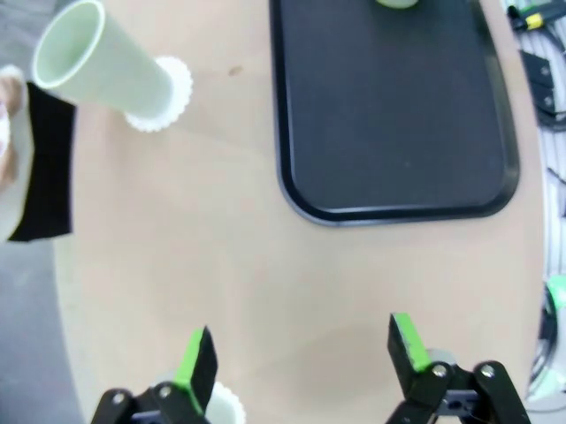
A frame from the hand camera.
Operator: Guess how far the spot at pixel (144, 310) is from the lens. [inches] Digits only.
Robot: 14.1
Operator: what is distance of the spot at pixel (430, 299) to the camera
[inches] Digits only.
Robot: 12.1
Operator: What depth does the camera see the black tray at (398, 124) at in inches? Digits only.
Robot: 12.2
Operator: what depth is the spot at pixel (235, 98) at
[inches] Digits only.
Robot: 13.3
